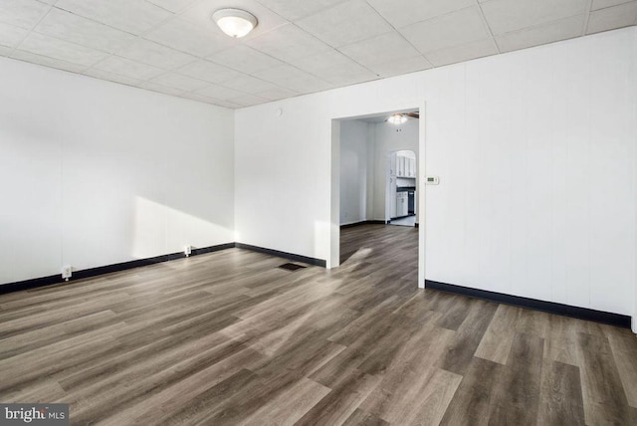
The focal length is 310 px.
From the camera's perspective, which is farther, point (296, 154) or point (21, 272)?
point (296, 154)

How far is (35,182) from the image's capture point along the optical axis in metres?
4.00

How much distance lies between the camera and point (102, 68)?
4.05m

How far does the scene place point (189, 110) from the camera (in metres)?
5.64

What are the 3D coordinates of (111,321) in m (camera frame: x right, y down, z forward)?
(-2.03, 1.07, 3.07)

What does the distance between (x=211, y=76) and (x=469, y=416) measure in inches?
182

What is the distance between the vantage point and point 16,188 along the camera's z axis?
152 inches

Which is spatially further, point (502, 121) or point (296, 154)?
point (296, 154)

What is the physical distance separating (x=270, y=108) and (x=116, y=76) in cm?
238

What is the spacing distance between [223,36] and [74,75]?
8.55ft

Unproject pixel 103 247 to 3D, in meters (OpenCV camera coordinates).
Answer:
(-3.20, 0.51, 4.65)

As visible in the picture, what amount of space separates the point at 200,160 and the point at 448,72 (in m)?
4.39

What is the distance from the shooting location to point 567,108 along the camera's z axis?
125 inches

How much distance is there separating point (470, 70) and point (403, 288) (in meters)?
2.78

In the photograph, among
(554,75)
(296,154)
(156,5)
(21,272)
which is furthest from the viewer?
(296,154)

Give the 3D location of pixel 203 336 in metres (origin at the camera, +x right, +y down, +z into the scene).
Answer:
(-1.02, 1.10, 2.79)

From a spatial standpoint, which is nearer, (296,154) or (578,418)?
(578,418)

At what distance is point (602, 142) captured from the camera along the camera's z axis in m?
3.03

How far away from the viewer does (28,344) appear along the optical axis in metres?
2.62

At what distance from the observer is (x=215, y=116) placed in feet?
19.9

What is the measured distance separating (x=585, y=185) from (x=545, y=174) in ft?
1.14

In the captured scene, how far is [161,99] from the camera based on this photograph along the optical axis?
5234 millimetres

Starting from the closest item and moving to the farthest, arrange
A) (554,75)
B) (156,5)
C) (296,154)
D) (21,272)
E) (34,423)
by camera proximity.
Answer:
(34,423)
(156,5)
(554,75)
(21,272)
(296,154)
